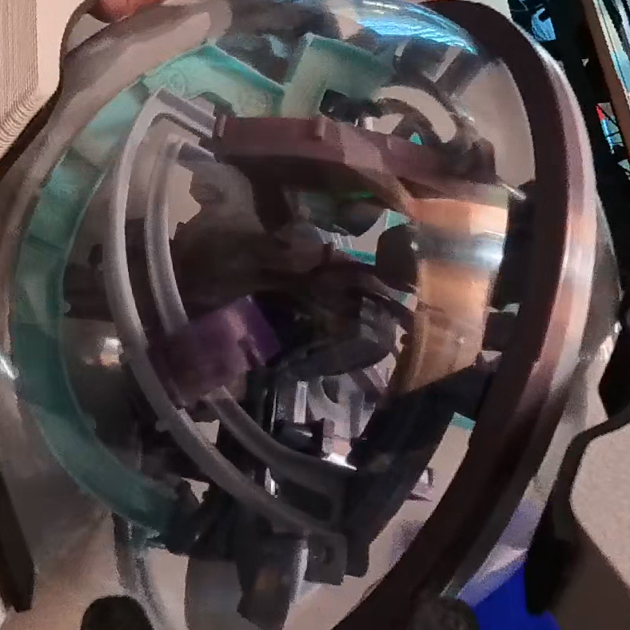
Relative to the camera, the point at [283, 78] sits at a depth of 12.0 cm.
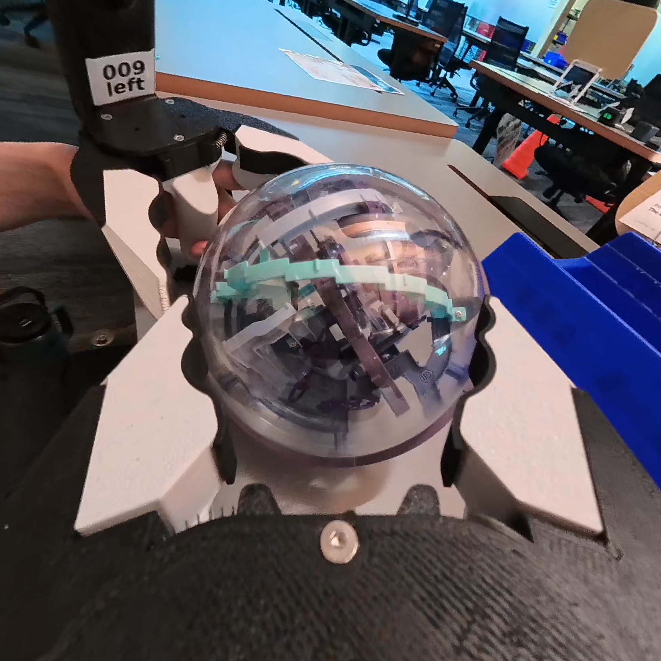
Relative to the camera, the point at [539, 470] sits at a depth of 6.4 cm.
